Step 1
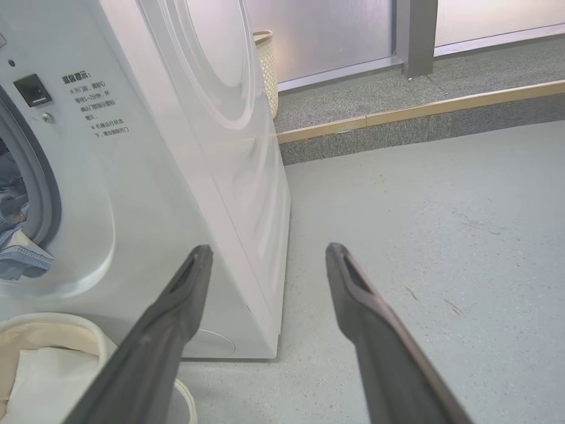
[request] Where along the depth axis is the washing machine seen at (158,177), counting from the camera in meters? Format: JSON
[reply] {"answer_m": 0.232}
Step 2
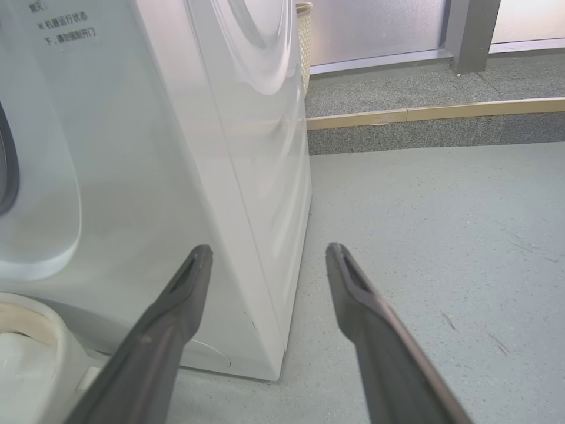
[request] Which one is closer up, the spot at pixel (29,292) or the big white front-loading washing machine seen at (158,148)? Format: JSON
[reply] {"answer": "big white front-loading washing machine seen at (158,148)"}
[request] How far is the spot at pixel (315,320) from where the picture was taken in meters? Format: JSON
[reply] {"answer_m": 0.462}
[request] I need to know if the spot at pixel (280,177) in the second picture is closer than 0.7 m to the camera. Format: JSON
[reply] {"answer": true}
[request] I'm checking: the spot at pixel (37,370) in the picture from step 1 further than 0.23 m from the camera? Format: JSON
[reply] {"answer": true}
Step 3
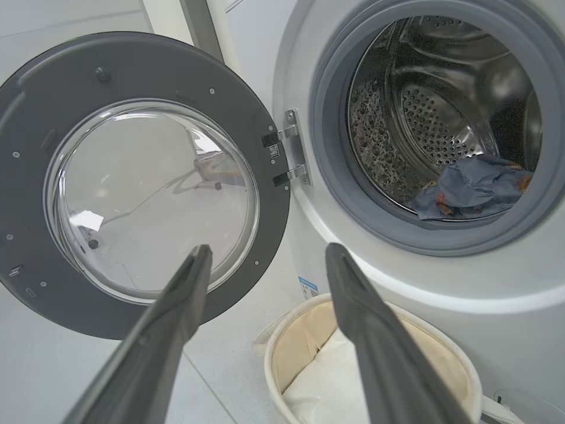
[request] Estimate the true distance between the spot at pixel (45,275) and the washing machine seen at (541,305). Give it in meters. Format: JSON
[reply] {"answer_m": 0.593}
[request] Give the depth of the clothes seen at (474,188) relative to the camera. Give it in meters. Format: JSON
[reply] {"answer_m": 0.429}
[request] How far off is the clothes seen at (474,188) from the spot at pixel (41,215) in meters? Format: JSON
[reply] {"answer_m": 0.589}
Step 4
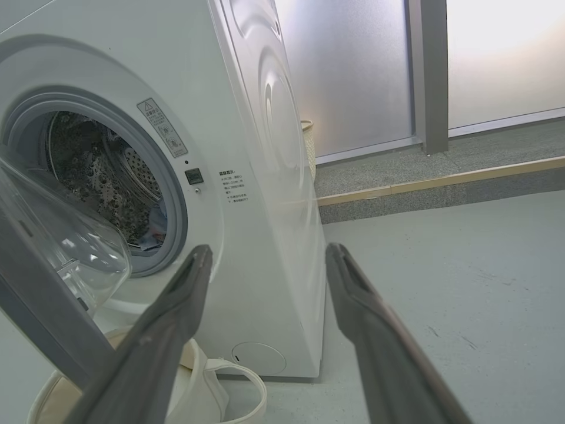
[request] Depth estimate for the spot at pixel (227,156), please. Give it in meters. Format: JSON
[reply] {"answer_m": 0.356}
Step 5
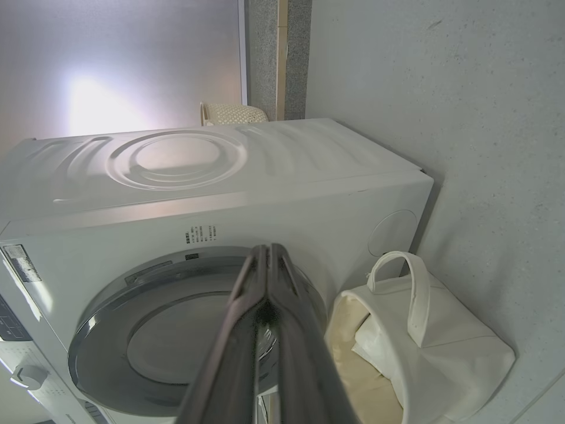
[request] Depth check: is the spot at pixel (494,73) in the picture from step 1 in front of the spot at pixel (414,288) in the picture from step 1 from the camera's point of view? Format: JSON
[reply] {"answer": false}
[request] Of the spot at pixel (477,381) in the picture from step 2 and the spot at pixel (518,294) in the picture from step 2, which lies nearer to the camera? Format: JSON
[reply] {"answer": "spot at pixel (477,381) in the picture from step 2"}
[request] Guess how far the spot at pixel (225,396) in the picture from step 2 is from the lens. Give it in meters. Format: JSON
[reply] {"answer_m": 0.397}
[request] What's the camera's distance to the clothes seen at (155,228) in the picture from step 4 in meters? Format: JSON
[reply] {"answer_m": 0.582}
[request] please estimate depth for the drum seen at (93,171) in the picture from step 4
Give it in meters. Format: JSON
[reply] {"answer_m": 0.722}
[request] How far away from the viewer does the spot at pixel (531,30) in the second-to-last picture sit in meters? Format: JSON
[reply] {"answer_m": 0.962}
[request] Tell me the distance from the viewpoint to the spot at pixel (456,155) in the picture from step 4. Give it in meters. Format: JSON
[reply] {"answer_m": 1.040}
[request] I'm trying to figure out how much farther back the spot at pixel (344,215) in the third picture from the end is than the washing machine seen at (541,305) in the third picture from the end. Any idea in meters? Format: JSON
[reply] {"answer_m": 0.196}
